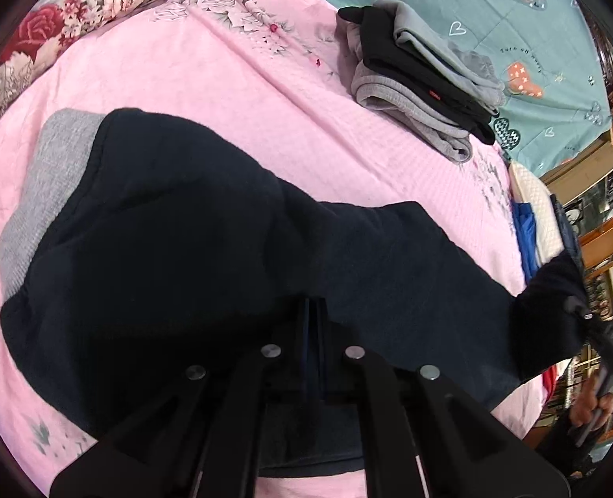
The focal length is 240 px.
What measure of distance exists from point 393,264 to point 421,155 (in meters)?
0.201

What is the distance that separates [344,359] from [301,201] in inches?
3.35

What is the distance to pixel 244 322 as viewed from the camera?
9.6cm

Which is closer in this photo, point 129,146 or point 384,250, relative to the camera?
point 129,146

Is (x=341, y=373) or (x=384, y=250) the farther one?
(x=384, y=250)

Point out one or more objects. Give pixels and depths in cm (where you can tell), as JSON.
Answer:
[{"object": "pink bedspread", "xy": [239, 96], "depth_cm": 16.6}, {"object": "grey cloth", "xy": [54, 166]}, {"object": "dark navy pants", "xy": [183, 245], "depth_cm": 8.1}]

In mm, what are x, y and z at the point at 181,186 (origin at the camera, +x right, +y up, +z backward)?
(-47, 23, -81)

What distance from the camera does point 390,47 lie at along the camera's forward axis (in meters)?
0.182

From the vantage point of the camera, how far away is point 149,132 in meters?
0.076

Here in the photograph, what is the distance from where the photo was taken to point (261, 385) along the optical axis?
0.063 metres

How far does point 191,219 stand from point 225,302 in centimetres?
3.6

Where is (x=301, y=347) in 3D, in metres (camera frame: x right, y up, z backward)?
(-0.002, -0.035, -0.081)

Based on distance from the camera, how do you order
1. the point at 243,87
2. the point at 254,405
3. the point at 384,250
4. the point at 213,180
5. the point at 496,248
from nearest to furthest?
1. the point at 254,405
2. the point at 213,180
3. the point at 384,250
4. the point at 243,87
5. the point at 496,248

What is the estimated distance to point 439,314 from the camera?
0.539ft

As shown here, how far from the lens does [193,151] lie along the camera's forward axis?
3.34 inches

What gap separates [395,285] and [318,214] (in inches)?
2.75

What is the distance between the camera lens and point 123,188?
0.232 feet

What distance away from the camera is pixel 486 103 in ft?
0.732
